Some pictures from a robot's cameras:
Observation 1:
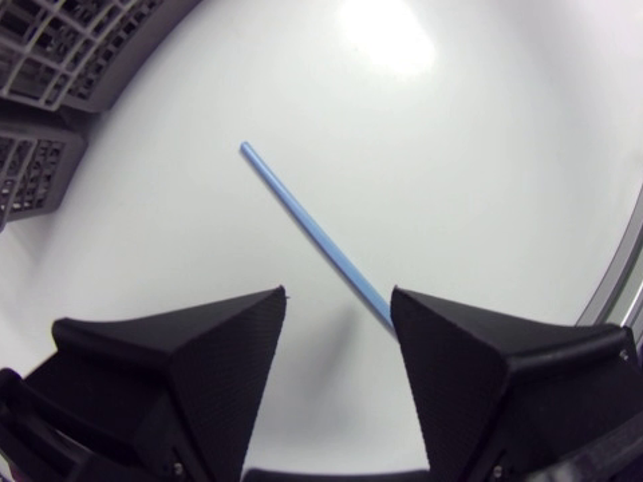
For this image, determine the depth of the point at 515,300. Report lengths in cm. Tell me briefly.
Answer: Depth: 15.0 cm.
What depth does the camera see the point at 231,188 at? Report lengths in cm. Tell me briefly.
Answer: The depth is 12.6 cm.
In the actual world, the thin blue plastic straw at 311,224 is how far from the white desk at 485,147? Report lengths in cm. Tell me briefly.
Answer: 9.5 cm
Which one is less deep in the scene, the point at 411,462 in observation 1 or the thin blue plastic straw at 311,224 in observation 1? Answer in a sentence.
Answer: The thin blue plastic straw at 311,224 in observation 1 is closest.
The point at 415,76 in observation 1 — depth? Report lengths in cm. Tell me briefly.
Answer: The depth is 12.3 cm.
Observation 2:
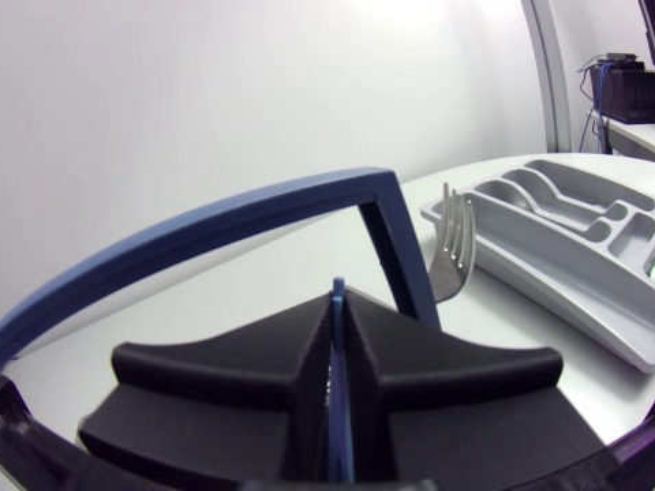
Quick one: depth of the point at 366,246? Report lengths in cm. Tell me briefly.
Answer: It's roughly 48.8 cm from the lens.
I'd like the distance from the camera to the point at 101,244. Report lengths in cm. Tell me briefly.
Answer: Looks like 49.3 cm.
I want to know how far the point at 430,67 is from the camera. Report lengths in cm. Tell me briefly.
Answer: Roughly 65.1 cm from the viewpoint.
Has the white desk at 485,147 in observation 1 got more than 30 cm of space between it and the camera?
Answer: no
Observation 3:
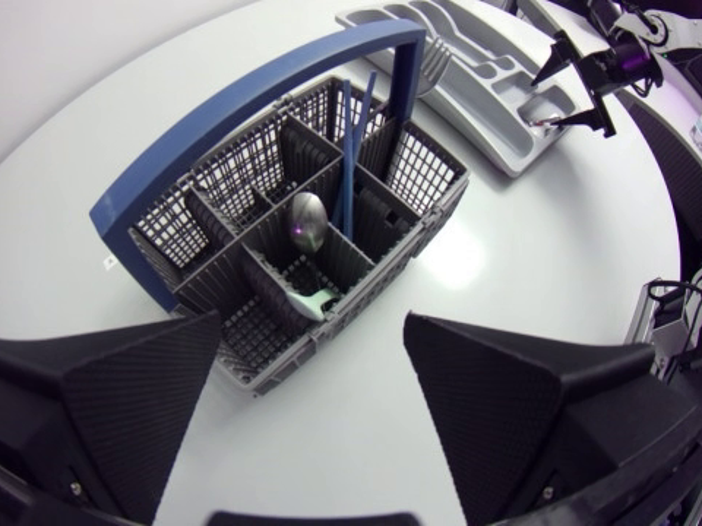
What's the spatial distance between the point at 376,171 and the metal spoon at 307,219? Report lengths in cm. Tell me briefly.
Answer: They're about 11.5 cm apart.
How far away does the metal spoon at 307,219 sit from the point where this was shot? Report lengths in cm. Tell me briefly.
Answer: 21.0 cm, roughly.
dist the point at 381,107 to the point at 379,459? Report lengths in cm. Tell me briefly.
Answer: Looks like 30.3 cm.
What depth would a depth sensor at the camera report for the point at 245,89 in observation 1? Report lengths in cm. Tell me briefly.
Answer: Close to 11.8 cm.
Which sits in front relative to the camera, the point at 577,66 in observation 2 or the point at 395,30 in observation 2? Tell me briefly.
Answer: the point at 395,30 in observation 2
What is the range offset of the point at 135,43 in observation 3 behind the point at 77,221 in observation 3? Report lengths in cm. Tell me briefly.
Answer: 10.5 cm.
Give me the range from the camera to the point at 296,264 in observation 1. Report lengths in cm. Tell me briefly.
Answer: The depth is 13.5 cm.
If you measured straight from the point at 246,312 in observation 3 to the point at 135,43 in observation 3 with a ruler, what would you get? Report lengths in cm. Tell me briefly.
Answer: I get 54.7 cm.
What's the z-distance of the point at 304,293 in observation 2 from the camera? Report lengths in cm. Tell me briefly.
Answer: It's about 42.4 cm away.
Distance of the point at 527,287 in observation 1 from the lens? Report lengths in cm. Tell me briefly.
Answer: It's 15.0 cm away.
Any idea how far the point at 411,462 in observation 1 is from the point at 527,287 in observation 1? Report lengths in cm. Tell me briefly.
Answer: 14.7 cm
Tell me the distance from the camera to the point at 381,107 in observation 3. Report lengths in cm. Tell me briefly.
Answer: It's roughly 25.0 cm from the lens.
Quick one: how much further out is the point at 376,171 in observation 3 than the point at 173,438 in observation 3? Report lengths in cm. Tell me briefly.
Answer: Something like 22.1 cm.
